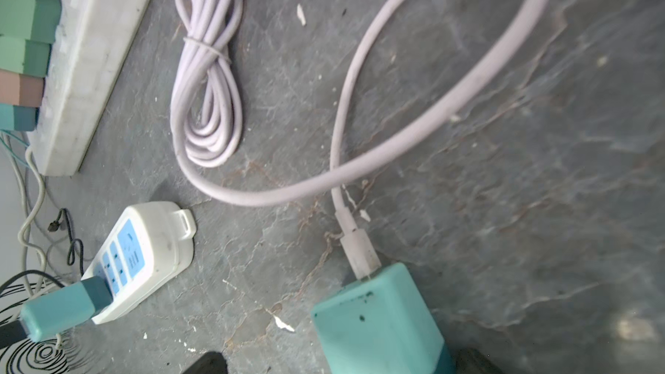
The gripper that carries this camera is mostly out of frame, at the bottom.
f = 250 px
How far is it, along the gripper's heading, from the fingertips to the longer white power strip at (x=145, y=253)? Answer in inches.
3.1in.
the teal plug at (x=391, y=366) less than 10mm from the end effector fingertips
No.
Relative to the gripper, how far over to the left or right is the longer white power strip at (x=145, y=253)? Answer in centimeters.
Left by 13.4cm.
